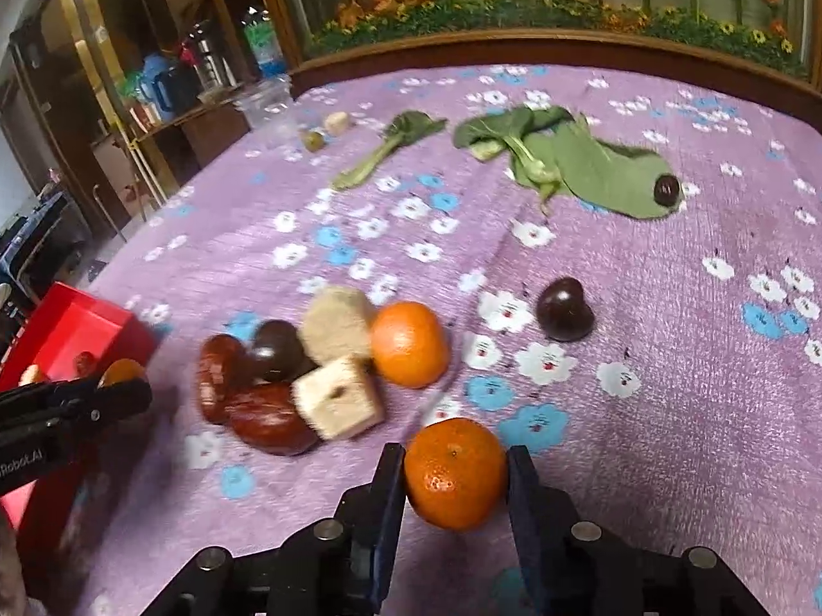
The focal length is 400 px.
If the dark plum located at <278, 347> were in the middle of the frame, which direction, left or right, would the camera turn to put the dark fruit located at <668, 190> there instead?
[a] left [b] right
Answer:
b
A curtain drawn sideways across the camera's view hides the dark plum located at <278, 347> sooner than the dark fruit located at <668, 190>. Was it drawn from the right or left?
[a] right [b] left
Answer:
b
If the picture were flipped upside down, would the dark fruit located at <668, 190> be above the dark plum located at <278, 347>?
[a] yes [b] no
Answer:
b
